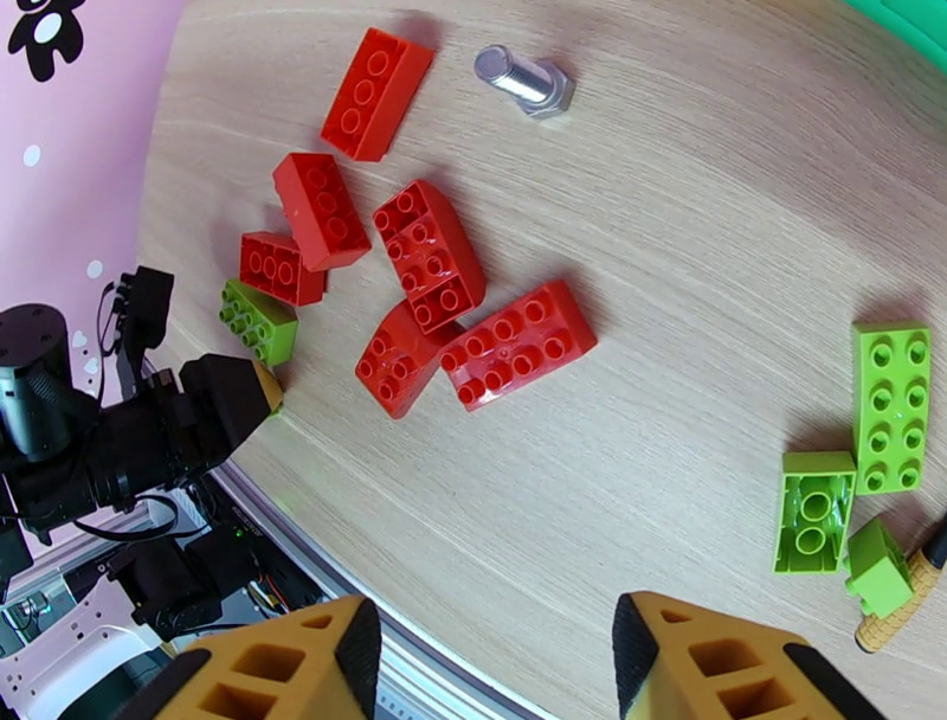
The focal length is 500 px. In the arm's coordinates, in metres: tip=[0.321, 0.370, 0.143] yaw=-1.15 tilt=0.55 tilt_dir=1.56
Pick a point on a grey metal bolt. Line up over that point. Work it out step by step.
Grey metal bolt: at (523, 81)
Where the gripper would land: (650, 415)
Error right in the image ≈ -0.040 m
Error up in the image ≈ 0.131 m
Image right, in the arm's axes = (cos(yaw), sin(yaw)) = (cos(-1.15), sin(-1.15)) = (0.408, -0.913)
Image up, in the arm's axes = (-sin(yaw), cos(yaw)) = (0.913, 0.408)
Move = error right · image right + error up · image up = -0.040 · (0.408, -0.913) + 0.131 · (0.913, 0.408) = (0.103, 0.090) m
Target = tip + move = (0.321, 0.370) + (0.103, 0.090) = (0.424, 0.460) m
Distance to move = √(0.103² + 0.090²) = 0.137 m
Lined up already (within 0.02 m)? 0.137 ≥ 0.02, so no
